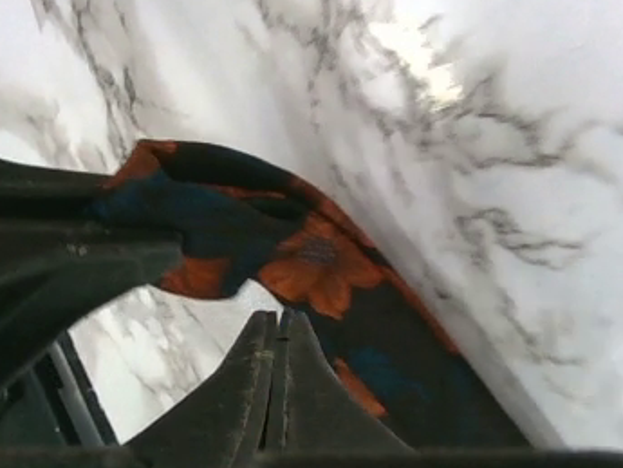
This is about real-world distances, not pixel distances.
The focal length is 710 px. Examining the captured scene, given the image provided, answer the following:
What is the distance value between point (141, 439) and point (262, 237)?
0.371ft

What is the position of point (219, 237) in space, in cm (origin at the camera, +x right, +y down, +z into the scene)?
(-2.4, 0.1, 18.5)

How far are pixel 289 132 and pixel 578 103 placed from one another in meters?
0.09

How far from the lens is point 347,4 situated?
0.22 m

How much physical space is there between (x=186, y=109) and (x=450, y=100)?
10.5 cm

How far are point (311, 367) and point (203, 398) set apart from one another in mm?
20

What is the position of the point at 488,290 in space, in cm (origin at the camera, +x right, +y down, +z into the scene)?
(5.1, 1.6, 20.5)

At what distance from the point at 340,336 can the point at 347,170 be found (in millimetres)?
53

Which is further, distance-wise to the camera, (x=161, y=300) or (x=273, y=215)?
(x=161, y=300)

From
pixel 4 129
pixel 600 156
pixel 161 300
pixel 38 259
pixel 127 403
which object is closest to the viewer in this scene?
pixel 38 259

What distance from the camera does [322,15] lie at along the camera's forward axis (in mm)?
225

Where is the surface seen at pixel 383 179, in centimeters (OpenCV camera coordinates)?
(2.2, -1.7, 22.0)

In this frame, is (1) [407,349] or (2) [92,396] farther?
(2) [92,396]

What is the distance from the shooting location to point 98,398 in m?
0.32

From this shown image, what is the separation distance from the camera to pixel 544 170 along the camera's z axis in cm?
19.2

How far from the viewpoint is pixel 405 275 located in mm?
220

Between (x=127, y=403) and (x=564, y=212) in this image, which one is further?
(x=127, y=403)

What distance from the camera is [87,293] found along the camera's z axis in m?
0.16

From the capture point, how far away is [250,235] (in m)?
0.19

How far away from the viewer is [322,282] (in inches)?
8.18

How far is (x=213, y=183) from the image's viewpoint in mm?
172

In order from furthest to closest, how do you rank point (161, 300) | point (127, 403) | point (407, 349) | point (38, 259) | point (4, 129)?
point (4, 129)
point (127, 403)
point (161, 300)
point (407, 349)
point (38, 259)

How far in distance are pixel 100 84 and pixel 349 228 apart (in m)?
0.14
